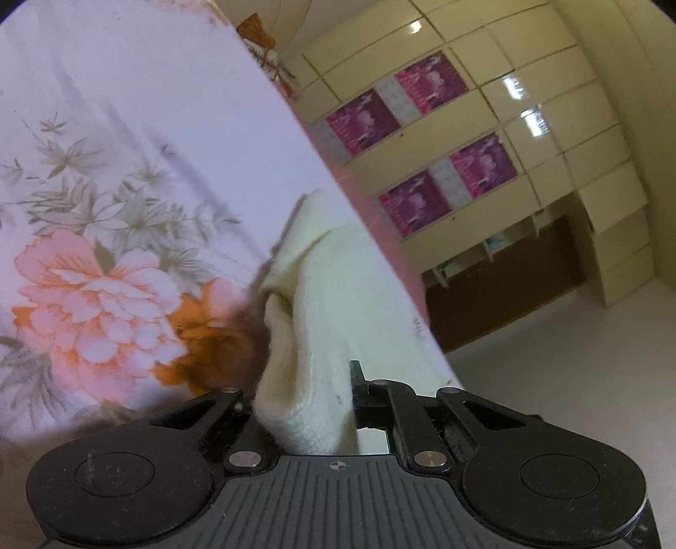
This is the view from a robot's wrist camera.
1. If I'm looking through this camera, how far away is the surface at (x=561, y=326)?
Roughly 277 cm
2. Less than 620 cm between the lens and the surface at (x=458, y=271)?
Yes
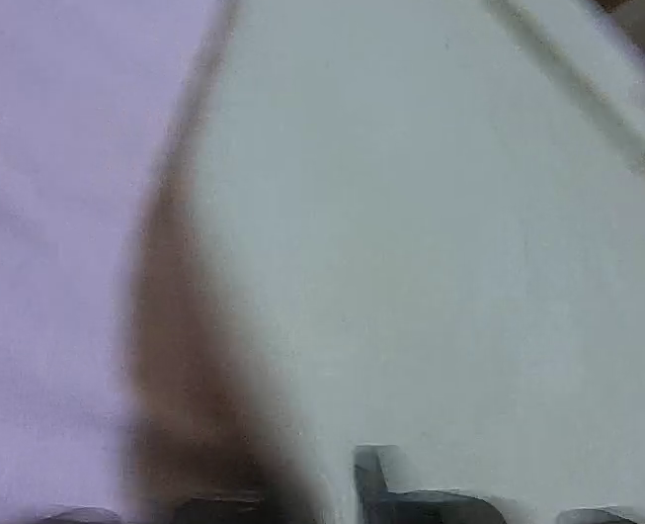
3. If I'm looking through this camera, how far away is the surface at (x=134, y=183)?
Roughly 18 cm
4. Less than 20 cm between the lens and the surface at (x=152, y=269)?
Yes
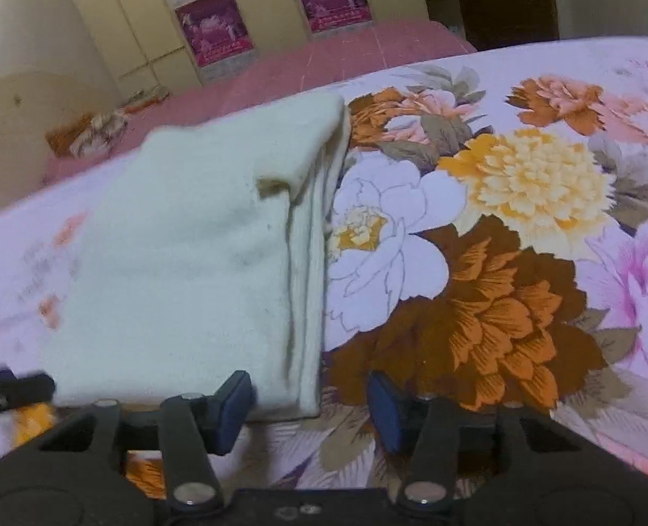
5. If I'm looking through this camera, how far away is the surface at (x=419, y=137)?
Roughly 28 cm
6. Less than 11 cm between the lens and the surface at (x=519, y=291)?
No
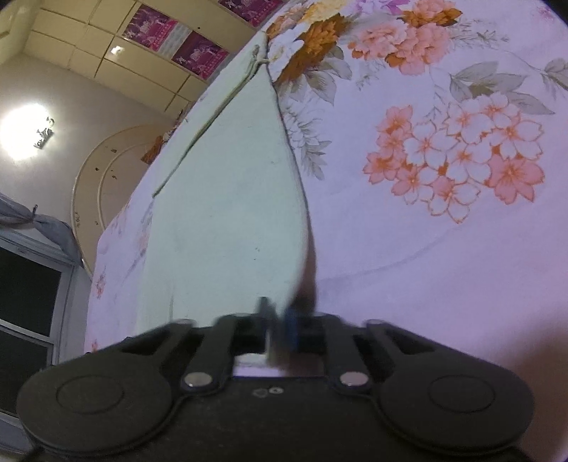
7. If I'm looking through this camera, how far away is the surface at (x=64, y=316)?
Roughly 113 cm
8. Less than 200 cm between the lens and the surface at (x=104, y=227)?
Yes
